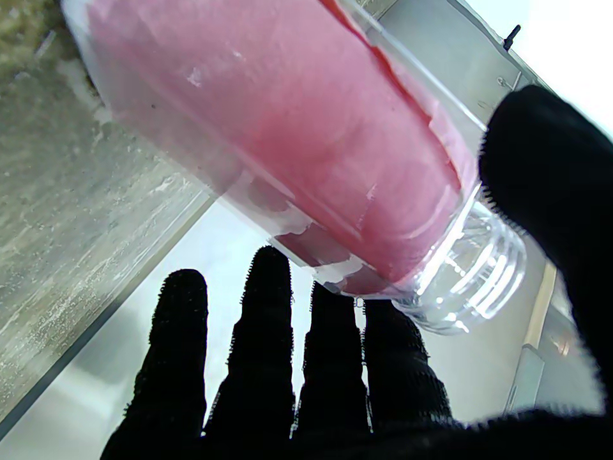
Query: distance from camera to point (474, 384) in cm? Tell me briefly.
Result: Roughly 59.5 cm.
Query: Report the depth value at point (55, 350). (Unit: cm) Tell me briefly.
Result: 33.2 cm, roughly.
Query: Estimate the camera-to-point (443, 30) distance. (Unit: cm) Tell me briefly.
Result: Maybe 85.5 cm.
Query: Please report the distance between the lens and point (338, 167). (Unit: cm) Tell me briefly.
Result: Its depth is about 8.0 cm.
